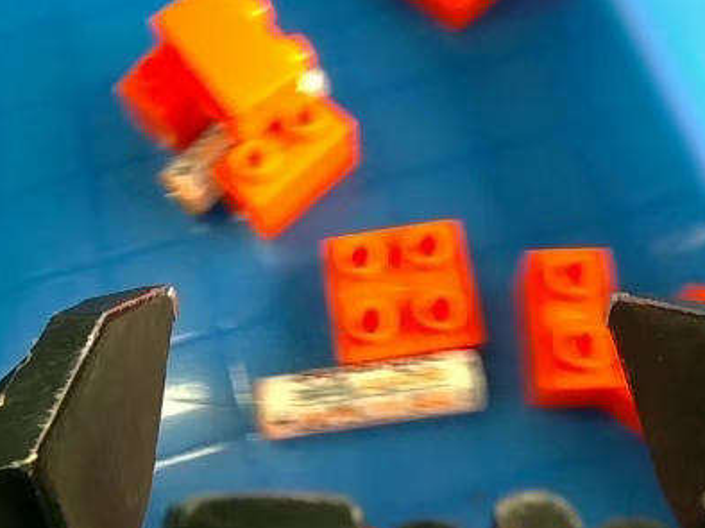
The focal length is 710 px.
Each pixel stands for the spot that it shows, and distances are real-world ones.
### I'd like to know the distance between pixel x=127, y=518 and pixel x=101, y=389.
0.6 inches.

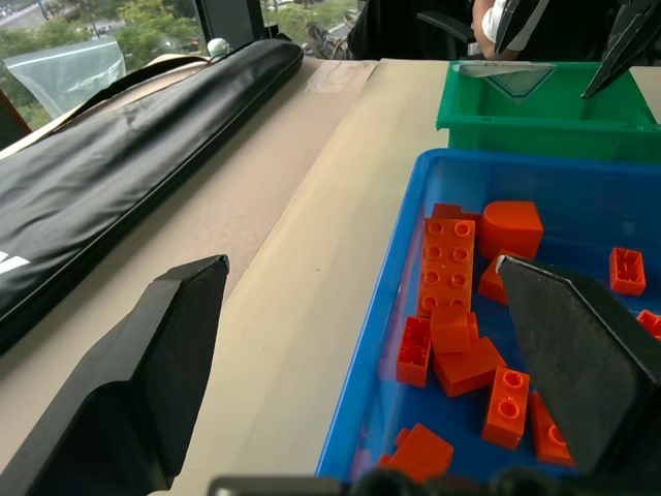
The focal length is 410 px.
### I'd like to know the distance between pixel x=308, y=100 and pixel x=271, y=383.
14.9 inches.

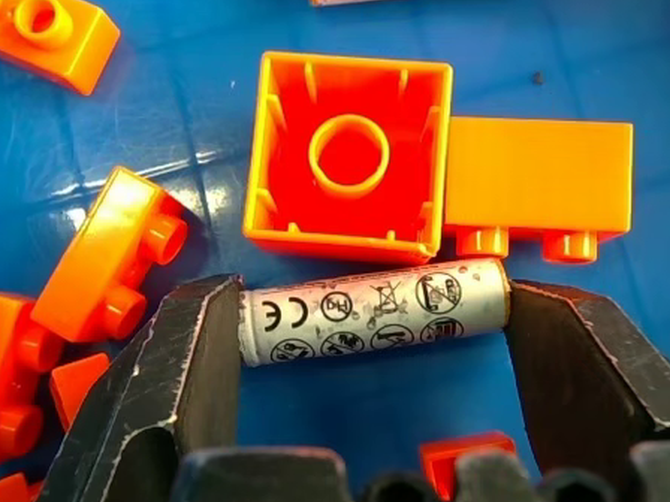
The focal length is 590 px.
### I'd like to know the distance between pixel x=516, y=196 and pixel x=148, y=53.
3.1 inches.

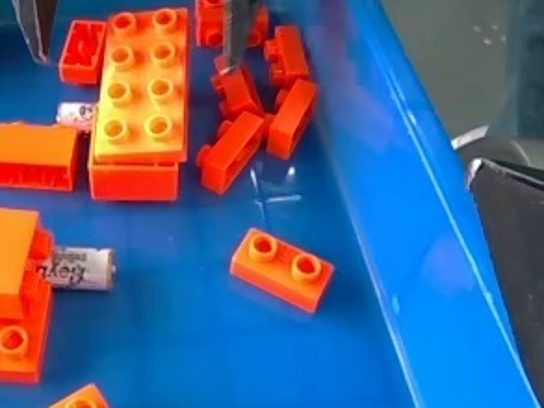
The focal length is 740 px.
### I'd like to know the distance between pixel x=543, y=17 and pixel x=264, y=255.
29.9 inches.

